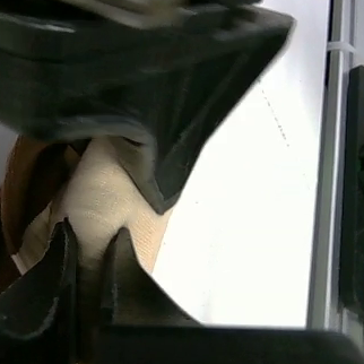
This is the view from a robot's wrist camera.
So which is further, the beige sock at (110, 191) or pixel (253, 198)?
pixel (253, 198)
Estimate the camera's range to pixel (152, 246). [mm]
around 154 millimetres
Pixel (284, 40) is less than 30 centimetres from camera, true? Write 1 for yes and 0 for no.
1
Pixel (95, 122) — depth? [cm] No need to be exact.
around 8 centimetres
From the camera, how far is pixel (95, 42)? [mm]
around 61 millimetres
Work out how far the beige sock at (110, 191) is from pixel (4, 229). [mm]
around 38 millimetres
